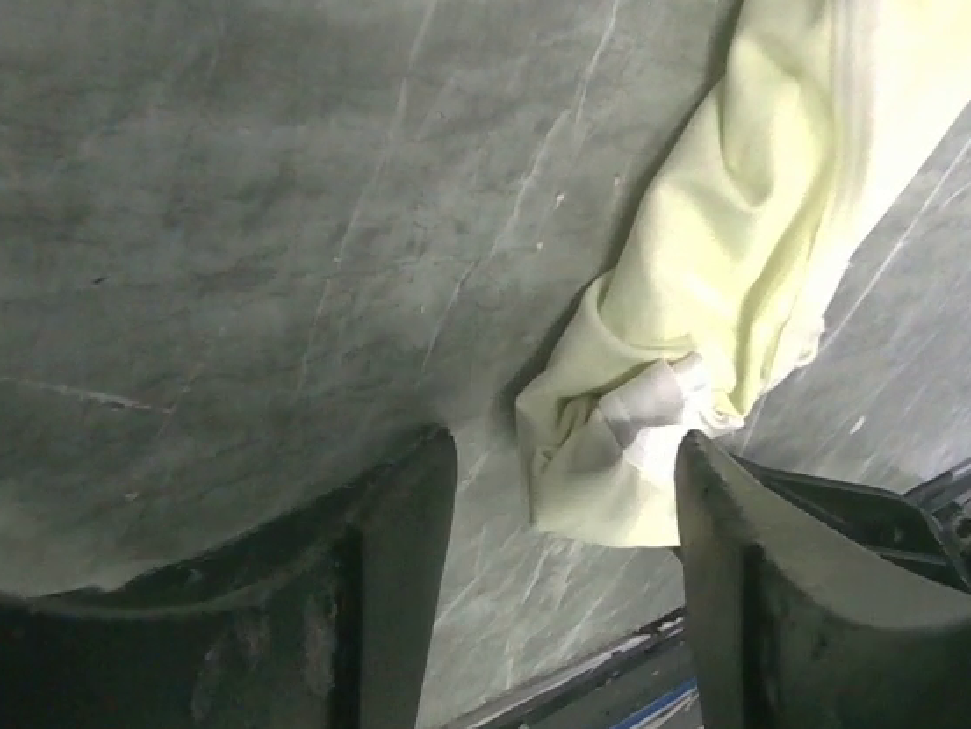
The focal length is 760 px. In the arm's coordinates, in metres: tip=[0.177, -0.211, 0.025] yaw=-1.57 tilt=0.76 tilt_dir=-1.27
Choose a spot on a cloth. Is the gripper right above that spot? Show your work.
Cloth: at (887, 14)
Going straight down, the gripper lands at: (522, 404)
Offset right in the image ≈ 0.071 m
Offset up in the image ≈ 0.069 m
Image right, in the arm's axes = (cos(yaw), sin(yaw)) = (cos(-1.57), sin(-1.57)) = (0.001, -1.000)
Image up, in the arm's axes = (-sin(yaw), cos(yaw)) = (1.000, 0.001)
Move = offset right × image right + offset up × image up = 0.071 × (0.001, -1.000) + 0.069 × (1.000, 0.001) = (0.069, -0.071) m
Goal = tip + move = (0.177, -0.211) + (0.069, -0.071) = (0.246, -0.282) m
Distance to move = √(0.069² + (-0.071)²) = 0.099 m
Lined up (within 0.02 m)? 0.099 ≥ 0.02, so no
